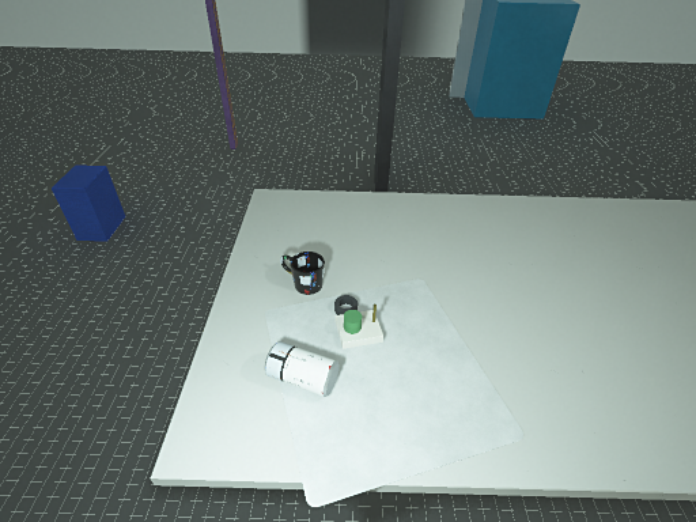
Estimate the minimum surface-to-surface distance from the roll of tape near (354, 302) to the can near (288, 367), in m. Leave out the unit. 0.138
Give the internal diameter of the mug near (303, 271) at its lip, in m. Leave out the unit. 0.069
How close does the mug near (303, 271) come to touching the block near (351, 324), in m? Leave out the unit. 0.096
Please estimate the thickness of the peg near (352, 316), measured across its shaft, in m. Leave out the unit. 0.037
